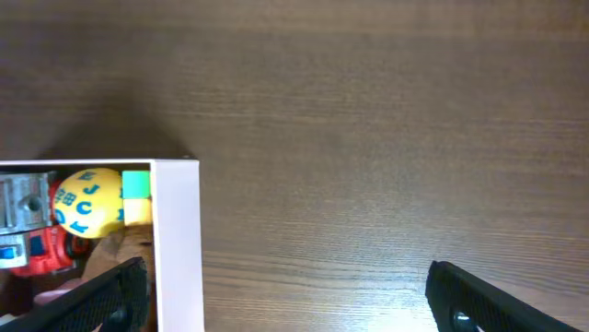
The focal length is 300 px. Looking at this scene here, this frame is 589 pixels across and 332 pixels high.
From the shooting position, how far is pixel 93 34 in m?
0.32

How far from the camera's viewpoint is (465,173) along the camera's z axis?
0.32m

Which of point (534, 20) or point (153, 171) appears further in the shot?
point (534, 20)

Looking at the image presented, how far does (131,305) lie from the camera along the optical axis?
0.277ft

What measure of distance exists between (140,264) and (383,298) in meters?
0.29

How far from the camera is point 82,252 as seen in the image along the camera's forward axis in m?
0.30

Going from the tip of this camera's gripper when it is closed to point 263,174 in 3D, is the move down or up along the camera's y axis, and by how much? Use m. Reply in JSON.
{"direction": "up", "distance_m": 0.024}

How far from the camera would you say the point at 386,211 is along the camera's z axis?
31.7 cm

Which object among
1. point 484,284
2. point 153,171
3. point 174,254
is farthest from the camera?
point 174,254

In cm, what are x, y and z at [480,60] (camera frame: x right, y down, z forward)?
(20.3, -11.2, 31.7)

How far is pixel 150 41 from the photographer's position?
0.32 meters

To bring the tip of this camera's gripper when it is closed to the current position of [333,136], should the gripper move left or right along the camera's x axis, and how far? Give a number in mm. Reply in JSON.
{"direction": "right", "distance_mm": 44}

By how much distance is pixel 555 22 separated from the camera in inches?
12.49

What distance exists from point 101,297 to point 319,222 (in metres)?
0.26

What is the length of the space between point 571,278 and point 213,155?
1.329 feet

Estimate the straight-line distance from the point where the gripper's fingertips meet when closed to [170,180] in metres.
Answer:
0.18

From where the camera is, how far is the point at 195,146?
12.49 inches

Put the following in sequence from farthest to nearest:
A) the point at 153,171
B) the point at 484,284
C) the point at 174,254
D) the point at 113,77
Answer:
the point at 113,77
the point at 174,254
the point at 153,171
the point at 484,284

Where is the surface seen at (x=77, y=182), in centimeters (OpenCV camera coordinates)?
(-18.6, 1.5, 25.7)

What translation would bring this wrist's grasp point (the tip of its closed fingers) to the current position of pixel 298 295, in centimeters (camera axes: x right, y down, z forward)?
(0.7, 10.4, 22.3)

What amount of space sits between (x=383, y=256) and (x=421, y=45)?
0.23 metres

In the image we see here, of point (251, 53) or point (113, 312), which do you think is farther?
point (251, 53)

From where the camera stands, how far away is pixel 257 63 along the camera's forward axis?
0.32 m

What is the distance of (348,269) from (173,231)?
7.20 inches

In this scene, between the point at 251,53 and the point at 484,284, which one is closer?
the point at 484,284

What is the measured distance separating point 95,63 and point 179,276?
0.796ft

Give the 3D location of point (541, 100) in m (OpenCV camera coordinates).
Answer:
(0.268, -0.069, 0.317)
